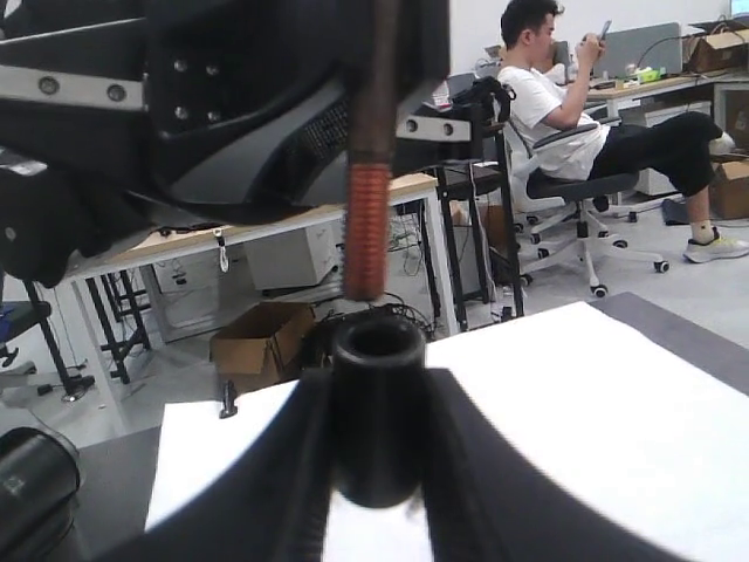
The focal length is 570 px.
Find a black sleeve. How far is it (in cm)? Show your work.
Pixel: (377, 410)
Edge pixels: (378, 310), (378, 508)
Apparent span = 508 - 310 = 198 px
Physical span ≈ 3.7 cm
Depth = focal length * physical span / apparent span = 570 * 3.7 / 198 = 10.7 cm
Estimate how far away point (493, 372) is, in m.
0.706
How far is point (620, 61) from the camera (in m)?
3.471
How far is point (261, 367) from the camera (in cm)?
209.1
